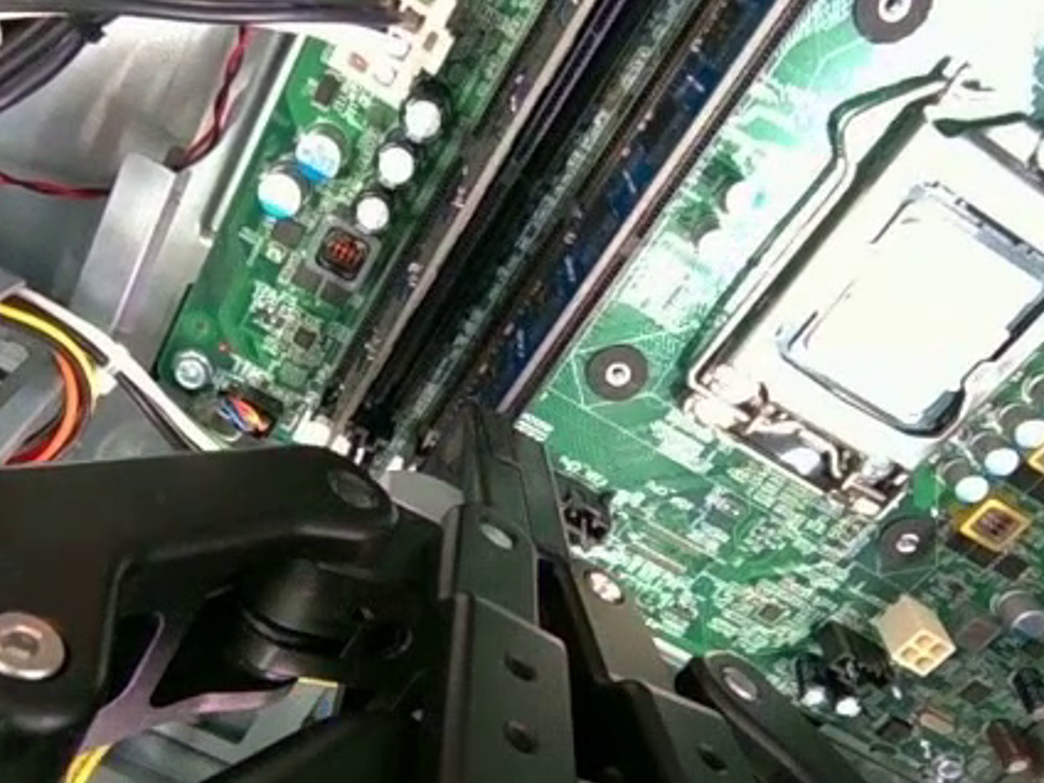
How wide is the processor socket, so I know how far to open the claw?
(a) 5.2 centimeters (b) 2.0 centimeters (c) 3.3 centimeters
a
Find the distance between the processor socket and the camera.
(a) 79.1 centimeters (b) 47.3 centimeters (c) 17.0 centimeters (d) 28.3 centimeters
c
